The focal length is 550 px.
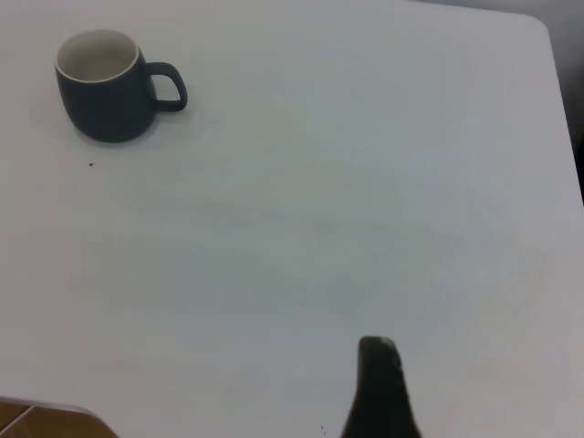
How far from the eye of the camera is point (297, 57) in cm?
68.8

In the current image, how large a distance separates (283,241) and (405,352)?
0.512 feet

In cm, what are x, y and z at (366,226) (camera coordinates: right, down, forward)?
(8.1, 0.3, 56.2)

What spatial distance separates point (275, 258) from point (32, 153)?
0.29 m

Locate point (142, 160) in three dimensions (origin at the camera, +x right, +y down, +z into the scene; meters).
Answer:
(-0.155, -0.068, 0.597)

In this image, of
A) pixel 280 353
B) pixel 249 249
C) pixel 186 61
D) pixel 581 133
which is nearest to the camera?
pixel 280 353

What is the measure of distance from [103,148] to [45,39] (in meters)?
0.20

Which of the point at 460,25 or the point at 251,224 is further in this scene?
the point at 460,25

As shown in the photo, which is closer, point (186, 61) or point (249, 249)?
point (249, 249)

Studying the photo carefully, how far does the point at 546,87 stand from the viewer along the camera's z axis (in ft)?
2.21

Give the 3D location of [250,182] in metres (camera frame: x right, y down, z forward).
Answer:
(-0.039, -0.044, 0.587)

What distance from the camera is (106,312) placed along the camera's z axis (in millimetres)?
506

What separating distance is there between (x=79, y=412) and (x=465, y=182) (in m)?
0.43

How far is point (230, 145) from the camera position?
61.1 cm

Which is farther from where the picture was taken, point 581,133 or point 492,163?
point 581,133

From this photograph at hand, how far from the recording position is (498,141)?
2.054ft

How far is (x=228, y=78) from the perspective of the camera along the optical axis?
2.178 feet

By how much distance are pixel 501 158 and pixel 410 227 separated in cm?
14.3

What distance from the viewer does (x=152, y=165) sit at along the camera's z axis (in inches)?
23.38

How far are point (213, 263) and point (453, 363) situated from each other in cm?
23.7

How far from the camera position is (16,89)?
0.64m

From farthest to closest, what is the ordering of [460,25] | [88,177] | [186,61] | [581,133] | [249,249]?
[581,133] → [460,25] → [186,61] → [88,177] → [249,249]

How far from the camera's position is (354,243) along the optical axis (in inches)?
21.73
